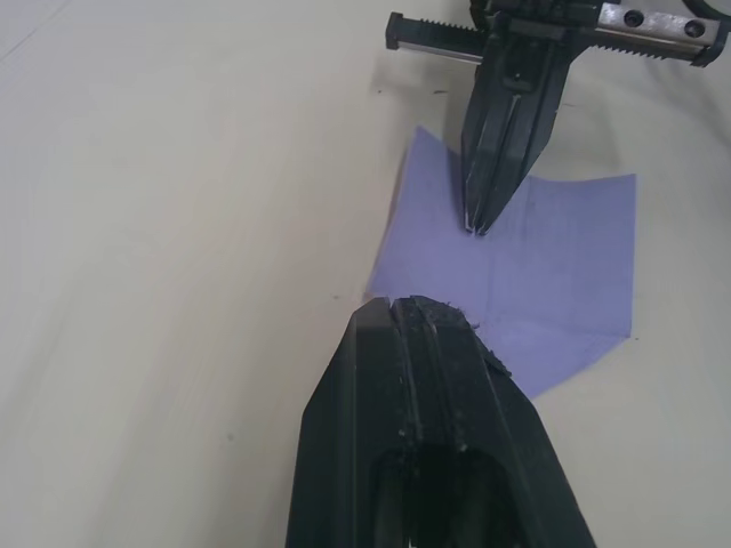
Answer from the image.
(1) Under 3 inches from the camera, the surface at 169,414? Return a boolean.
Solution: false
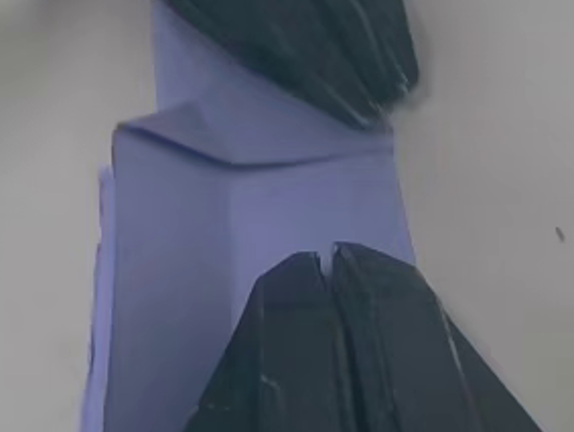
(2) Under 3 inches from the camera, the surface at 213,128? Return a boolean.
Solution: false
